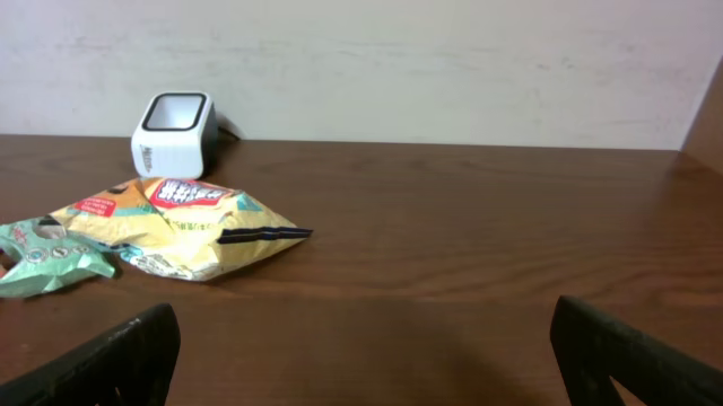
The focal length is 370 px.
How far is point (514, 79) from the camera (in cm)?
55.8
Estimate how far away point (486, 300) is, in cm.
32.2
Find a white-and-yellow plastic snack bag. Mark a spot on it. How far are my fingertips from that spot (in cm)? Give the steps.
Where the fingertips would meet: at (357, 335), depth ≈ 9.5 cm
White-and-yellow plastic snack bag: at (189, 229), depth ≈ 32.6 cm
Forward = object depth - fingertip depth = 32.6 - 9.5 = 23.1 cm
Right of the fingertips ≈ -15.1 cm
Down from the fingertips ≈ -1.0 cm
Distance = √(forward² + right² + down²) = √(23.1² + (-15.1)² + (-1.0)²) = 27.6 cm
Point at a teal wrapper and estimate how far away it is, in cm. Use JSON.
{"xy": [59, 261], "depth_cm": 31.2}
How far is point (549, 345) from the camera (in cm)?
28.2
